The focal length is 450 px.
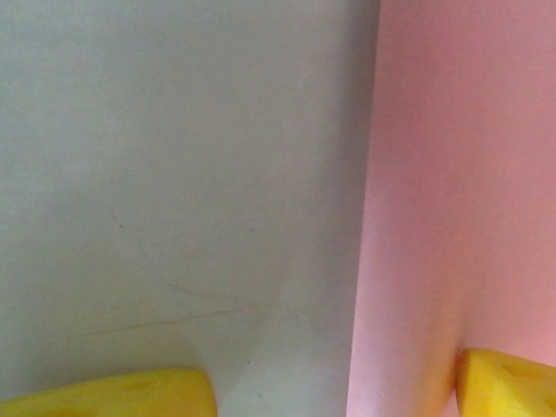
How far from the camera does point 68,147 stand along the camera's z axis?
64mm

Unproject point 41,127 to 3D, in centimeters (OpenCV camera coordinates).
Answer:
(-3.2, -1.1, 6.3)

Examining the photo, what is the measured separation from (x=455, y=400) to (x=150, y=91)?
83 millimetres

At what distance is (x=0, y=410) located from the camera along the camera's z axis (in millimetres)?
71

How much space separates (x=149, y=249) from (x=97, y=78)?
2.6cm

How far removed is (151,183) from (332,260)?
32 millimetres

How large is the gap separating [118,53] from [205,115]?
14 millimetres

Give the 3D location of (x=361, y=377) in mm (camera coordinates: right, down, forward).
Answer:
(16, 32, 84)

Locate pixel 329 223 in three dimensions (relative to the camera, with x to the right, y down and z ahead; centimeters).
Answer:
(0.9, 0.2, 7.3)

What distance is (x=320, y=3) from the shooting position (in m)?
0.062

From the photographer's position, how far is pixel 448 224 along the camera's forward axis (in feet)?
0.255

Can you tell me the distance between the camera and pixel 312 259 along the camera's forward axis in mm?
75

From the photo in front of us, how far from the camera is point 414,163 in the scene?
0.236ft

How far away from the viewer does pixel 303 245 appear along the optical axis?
74 millimetres

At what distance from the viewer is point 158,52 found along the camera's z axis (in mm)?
62

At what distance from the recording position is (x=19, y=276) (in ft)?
0.229
